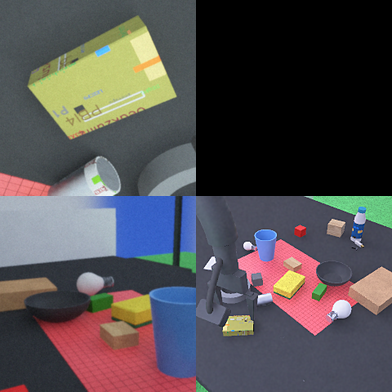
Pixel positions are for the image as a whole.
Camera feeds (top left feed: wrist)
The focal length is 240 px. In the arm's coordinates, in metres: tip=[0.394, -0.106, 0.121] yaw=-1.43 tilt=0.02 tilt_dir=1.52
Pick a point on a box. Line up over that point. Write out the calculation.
Box: pixel (103, 80)
Where the gripper would land: (83, 70)
Error right in the image ≈ 0.013 m
Error up in the image ≈ -0.007 m
Image right, in the arm's axes = (cos(yaw), sin(yaw)) = (cos(-1.43), sin(-1.43)) = (0.140, -0.990)
Image up, in the arm's axes = (-sin(yaw), cos(yaw)) = (0.990, 0.140)
Move = error right * image right + error up * image up = 0.013 * (0.140, -0.990) + (-0.007) * (0.990, 0.140) = (-0.005, -0.014) m
Target = tip + move = (0.394, -0.106) + (-0.005, -0.014) = (0.389, -0.120) m
Length of the move = sqrt((-0.005)^2 + (-0.014)^2) = 0.015 m
Lined up already (within 0.02 m)? 0.015 < 0.02, so yes
